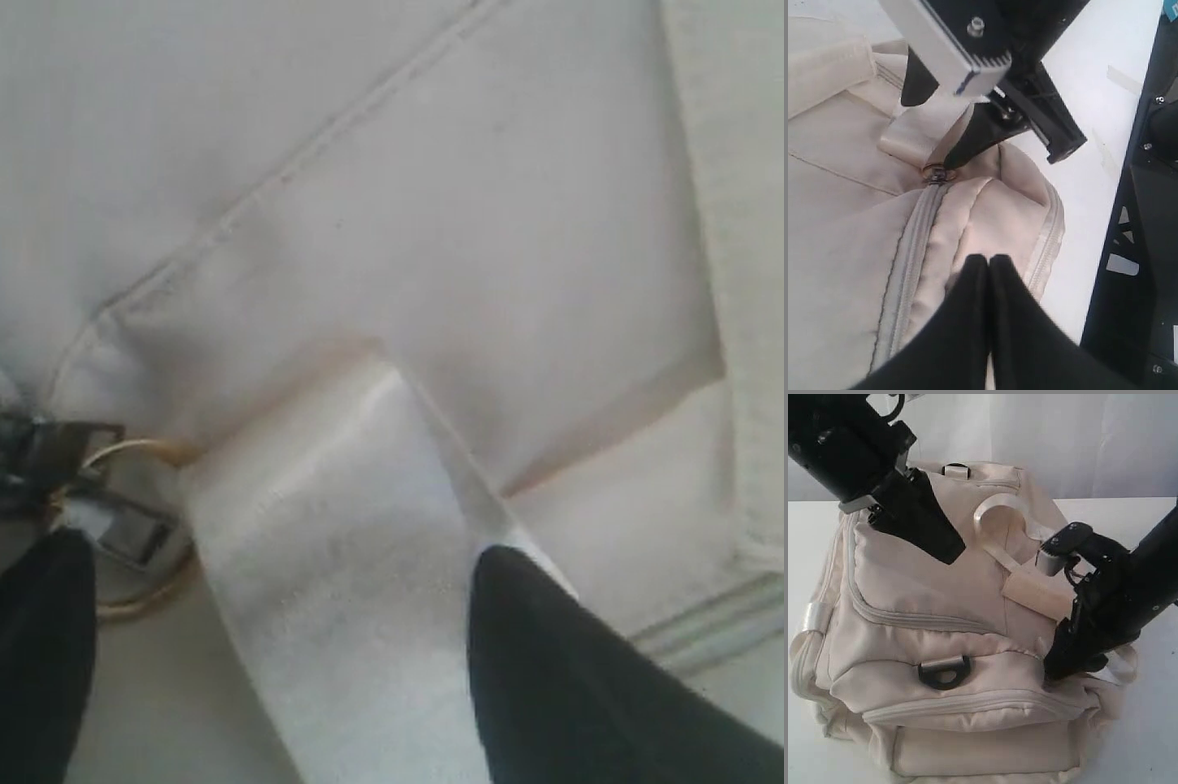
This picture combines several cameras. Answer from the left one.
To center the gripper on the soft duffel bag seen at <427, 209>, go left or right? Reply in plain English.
In this image, the soft duffel bag seen at <427, 209> sits on the gripper's right.
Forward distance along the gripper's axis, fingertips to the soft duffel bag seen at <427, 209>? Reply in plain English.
To be level with the soft duffel bag seen at <427, 209>, the gripper must still advance 0.034 m.
